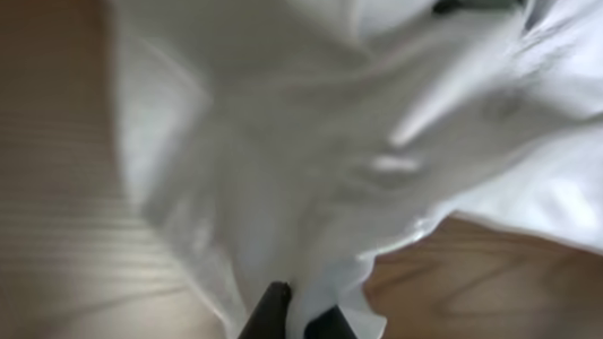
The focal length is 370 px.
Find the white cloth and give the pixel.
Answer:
[298, 135]

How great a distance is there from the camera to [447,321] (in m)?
0.335

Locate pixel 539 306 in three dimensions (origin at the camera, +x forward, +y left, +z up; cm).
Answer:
(38.8, -24.7, -14.3)

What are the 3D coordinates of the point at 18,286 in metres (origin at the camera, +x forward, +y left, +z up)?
(0.183, 0.146, -0.061)

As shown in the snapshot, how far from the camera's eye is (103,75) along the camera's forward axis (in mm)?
167

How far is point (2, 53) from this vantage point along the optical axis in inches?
5.95

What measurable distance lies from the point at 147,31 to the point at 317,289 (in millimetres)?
147

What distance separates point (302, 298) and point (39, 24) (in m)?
0.163

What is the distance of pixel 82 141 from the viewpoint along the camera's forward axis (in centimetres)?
17.3

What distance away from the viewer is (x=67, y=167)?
0.175 metres

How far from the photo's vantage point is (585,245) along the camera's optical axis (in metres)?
0.378

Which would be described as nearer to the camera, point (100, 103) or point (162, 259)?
point (100, 103)

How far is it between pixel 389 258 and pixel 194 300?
145 millimetres

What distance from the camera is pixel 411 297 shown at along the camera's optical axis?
0.999 ft

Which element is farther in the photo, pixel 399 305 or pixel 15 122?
pixel 399 305

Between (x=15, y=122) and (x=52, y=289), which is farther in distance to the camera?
(x=52, y=289)

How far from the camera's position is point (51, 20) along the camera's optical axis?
15.4 centimetres
